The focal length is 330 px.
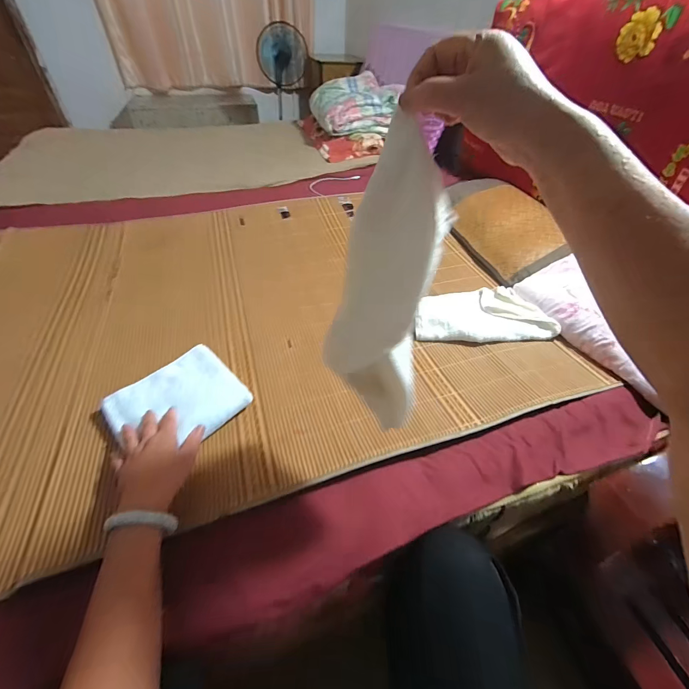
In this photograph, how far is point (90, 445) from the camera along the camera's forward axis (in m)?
0.543

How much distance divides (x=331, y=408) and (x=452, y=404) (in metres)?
0.223

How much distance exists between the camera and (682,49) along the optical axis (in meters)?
0.708

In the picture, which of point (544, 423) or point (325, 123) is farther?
point (325, 123)

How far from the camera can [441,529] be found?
482mm

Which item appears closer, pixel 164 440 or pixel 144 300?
pixel 164 440

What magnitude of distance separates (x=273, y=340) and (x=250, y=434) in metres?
0.233

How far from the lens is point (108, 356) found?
2.227 feet

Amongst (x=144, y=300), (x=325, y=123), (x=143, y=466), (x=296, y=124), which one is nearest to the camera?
(x=143, y=466)

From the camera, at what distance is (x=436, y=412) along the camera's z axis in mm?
599

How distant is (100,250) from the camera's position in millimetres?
950

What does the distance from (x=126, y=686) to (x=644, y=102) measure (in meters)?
1.378

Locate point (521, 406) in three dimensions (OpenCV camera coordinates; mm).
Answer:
(318, 110, 597)

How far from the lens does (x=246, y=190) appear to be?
4.392ft

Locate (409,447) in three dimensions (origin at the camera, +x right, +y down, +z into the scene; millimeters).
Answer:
(106, 163, 538)

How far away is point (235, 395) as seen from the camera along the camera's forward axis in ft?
1.899

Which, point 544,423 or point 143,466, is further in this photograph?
point 544,423

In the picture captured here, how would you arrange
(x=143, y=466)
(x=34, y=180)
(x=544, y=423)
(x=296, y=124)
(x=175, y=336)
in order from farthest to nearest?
(x=296, y=124) → (x=34, y=180) → (x=175, y=336) → (x=544, y=423) → (x=143, y=466)

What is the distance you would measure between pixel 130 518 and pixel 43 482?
9.16 inches

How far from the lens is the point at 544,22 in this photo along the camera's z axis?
0.972 meters

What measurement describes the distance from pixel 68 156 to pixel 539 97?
175.6 cm

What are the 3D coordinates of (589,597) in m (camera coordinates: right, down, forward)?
(0.405, 0.416, 0.556)

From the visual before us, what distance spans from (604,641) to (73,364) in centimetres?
103.5
